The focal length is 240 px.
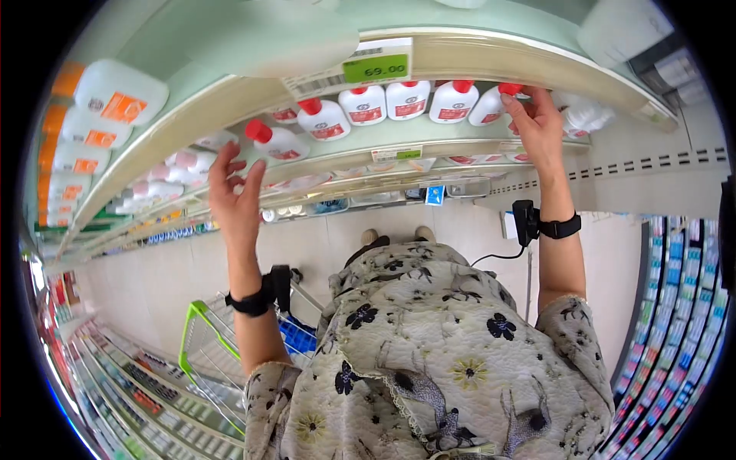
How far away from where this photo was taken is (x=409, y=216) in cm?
122.6

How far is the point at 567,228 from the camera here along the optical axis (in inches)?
9.95

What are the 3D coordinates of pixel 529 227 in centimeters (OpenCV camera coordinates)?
(22.6, -1.3, 30.0)

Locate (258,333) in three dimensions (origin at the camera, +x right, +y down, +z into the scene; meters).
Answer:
(-0.175, 0.142, 0.290)

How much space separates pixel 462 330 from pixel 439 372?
47mm

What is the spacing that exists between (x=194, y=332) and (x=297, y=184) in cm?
66.4

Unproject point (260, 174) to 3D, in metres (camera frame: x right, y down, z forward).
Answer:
(-0.140, -0.073, 0.248)

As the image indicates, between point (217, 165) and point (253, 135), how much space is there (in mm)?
59

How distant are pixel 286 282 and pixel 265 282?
33 mm

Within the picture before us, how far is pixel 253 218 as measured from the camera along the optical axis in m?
0.261

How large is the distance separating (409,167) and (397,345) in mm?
472

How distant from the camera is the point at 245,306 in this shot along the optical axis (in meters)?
0.280

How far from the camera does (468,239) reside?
1.300 m

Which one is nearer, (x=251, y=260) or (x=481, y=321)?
(x=481, y=321)

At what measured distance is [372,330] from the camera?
208 millimetres

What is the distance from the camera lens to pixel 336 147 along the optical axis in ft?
1.155

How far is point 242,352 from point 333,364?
19.4 cm

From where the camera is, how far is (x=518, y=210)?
1.017 feet

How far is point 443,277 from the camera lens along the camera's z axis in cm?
30.3
